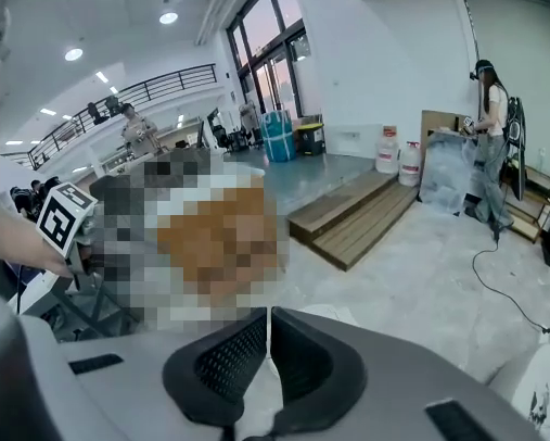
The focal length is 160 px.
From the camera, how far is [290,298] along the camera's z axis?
1009 millimetres

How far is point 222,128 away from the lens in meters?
5.85

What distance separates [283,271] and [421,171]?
2.02 m

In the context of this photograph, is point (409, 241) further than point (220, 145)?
No

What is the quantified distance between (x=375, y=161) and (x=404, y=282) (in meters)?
1.71

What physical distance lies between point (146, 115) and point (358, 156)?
270.47 inches

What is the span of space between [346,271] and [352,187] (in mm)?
1024

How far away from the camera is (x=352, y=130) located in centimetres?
230.6

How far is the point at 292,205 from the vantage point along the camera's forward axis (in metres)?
1.53

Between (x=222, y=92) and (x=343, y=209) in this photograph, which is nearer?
(x=343, y=209)

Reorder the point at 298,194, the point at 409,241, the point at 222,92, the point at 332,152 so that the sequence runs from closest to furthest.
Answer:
the point at 409,241, the point at 298,194, the point at 332,152, the point at 222,92

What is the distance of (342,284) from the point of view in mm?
1013

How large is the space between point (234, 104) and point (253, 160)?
131.58 inches

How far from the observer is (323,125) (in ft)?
8.98

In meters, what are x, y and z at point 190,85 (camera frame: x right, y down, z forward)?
(-3.147, -5.174, 4.916)

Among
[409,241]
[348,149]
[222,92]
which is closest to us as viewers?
[409,241]

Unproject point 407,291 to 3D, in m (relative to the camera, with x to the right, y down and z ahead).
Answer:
(0.843, 0.437, 0.832)

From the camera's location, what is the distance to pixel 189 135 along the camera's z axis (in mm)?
6038

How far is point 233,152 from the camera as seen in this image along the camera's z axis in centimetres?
589.1

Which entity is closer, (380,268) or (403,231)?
(380,268)

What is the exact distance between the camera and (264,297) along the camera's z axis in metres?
1.05

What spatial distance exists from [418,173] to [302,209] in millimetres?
1535

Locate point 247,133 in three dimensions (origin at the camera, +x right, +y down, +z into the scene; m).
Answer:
(-0.940, -3.091, 5.469)
